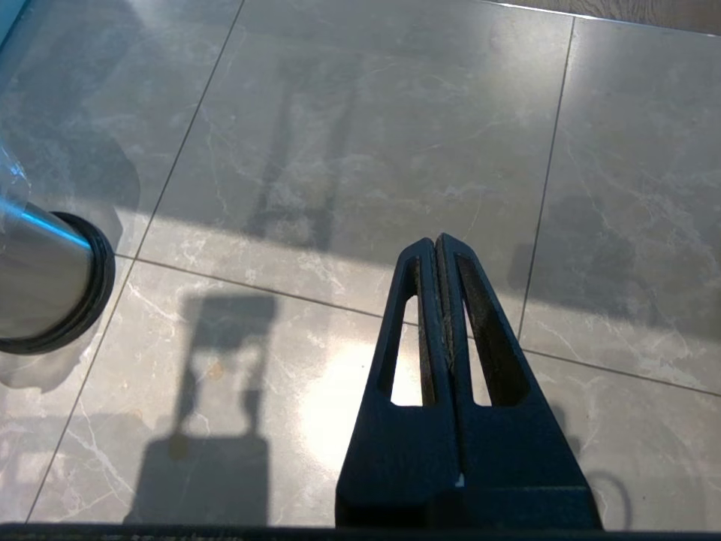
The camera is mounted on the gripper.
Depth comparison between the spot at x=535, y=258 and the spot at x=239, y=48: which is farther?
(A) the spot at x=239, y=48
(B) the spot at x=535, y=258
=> A
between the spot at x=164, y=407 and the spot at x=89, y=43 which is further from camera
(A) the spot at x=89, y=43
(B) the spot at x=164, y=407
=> A
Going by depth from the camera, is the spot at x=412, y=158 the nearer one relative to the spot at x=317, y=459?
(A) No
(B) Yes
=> A
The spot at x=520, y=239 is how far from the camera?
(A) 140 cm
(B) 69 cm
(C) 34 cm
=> B
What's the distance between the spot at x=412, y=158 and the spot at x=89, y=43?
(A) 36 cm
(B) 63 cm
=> B
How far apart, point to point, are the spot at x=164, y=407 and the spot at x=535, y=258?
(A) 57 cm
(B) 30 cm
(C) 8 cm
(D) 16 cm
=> A
